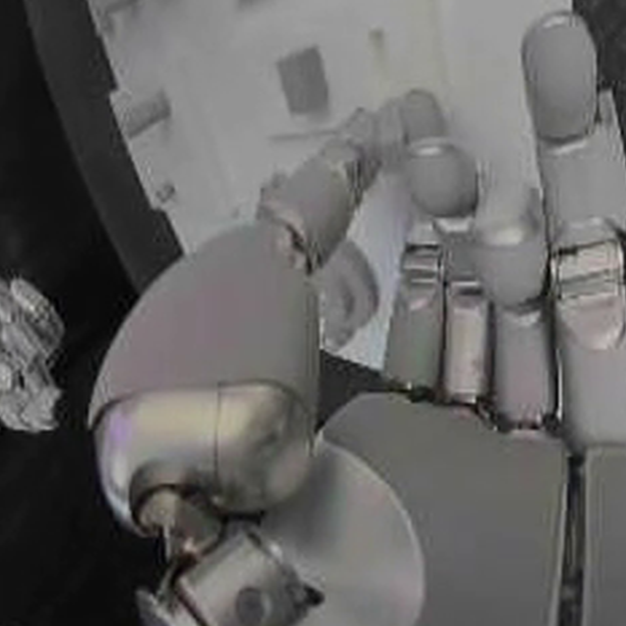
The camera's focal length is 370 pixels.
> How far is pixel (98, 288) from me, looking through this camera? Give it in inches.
approximately 52.2 in
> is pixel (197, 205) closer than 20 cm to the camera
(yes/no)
no
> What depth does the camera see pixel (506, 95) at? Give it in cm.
approximately 11.5 cm
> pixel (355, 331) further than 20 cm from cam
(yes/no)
yes
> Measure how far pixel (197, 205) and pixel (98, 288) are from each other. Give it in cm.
approximately 125.8 cm
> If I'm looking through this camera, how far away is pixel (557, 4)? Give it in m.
approximately 0.085 m
